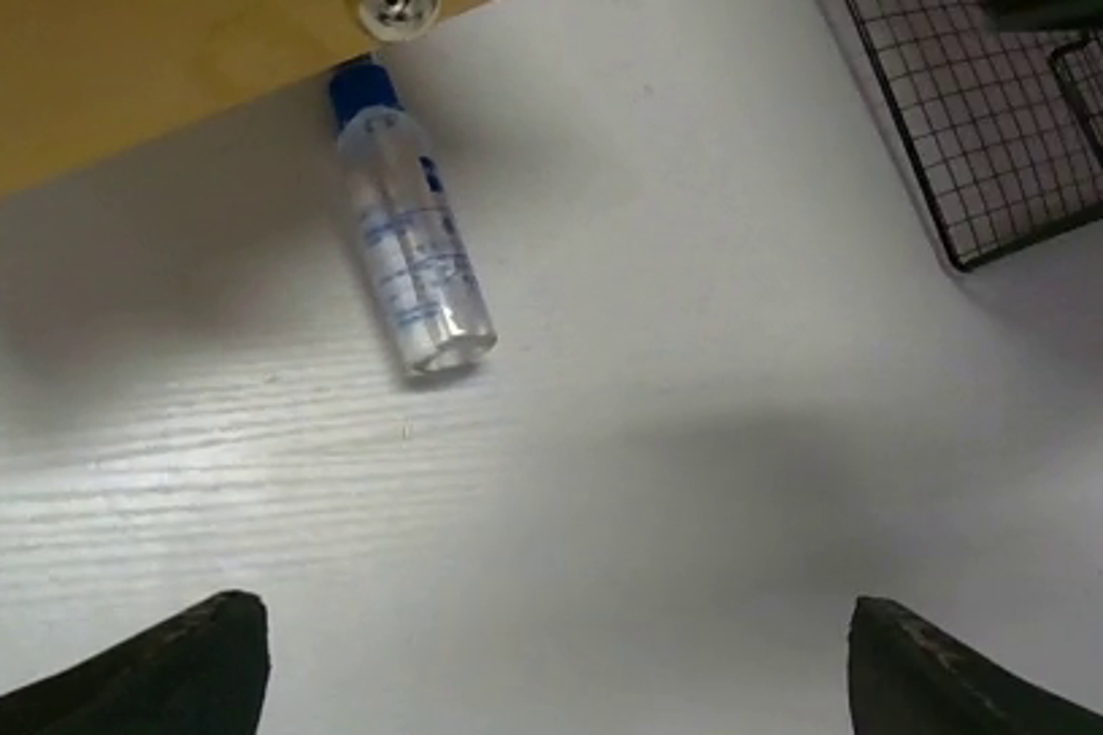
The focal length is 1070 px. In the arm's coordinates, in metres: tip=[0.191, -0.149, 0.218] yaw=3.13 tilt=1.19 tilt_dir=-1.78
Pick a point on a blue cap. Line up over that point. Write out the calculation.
Blue cap: at (360, 85)
Going straight down, the gripper lands at: (290, 708)
Error right in the image ≈ 0.004 m
Error up in the image ≈ 0.213 m
Image right, in the arm's axes = (cos(yaw), sin(yaw)) = (cos(3.13), sin(3.13)) = (-1.000, 0.012)
Image up, in the arm's axes = (-sin(yaw), cos(yaw)) = (-0.012, -1.000)
Move = error right × image right + error up × image up = 0.004 × (-1.000, 0.012) + 0.213 × (-0.012, -1.000) = (-0.007, -0.213) m
New position = tip + move = (0.191, -0.149) + (-0.007, -0.213) = (0.184, -0.362) m
Length of the move = √((-0.007)² + (-0.213)²) = 0.213 m
Already lined up (within 0.02 m)? 0.213 ≥ 0.02, so no
